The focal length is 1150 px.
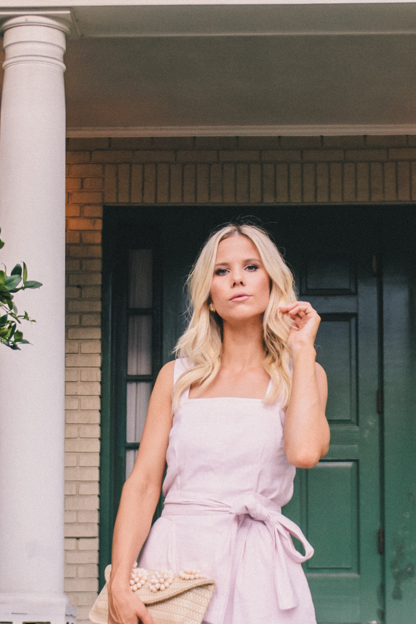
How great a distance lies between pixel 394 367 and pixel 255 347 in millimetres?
4165

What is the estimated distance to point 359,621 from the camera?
6666 millimetres

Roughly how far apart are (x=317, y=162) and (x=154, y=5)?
1.87 meters

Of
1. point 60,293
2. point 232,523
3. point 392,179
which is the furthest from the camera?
point 392,179

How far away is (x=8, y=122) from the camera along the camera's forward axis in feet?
18.0

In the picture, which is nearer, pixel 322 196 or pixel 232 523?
pixel 232 523

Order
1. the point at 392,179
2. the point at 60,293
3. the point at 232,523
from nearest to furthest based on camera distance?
the point at 232,523 < the point at 60,293 < the point at 392,179

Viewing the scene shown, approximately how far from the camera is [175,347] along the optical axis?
3.14 meters

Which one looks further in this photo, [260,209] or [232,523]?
[260,209]

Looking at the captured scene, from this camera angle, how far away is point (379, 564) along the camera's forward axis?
22.2 feet

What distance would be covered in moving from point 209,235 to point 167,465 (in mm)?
4611

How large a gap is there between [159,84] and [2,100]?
1021 millimetres

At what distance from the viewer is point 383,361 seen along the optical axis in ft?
22.8

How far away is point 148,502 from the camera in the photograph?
111 inches

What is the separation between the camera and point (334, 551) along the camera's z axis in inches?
267

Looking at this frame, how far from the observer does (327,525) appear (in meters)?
6.81

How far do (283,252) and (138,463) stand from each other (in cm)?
442

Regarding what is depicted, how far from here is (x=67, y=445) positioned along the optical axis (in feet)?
22.8

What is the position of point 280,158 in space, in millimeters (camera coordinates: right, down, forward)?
(450, -946, 7135)

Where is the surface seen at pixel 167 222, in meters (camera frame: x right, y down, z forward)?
(-0.25, -0.56, 7.26)

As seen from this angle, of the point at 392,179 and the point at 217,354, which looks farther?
the point at 392,179

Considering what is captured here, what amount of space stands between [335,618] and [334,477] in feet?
2.71

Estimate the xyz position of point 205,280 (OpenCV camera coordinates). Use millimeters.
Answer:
(-5, -80, 2931)
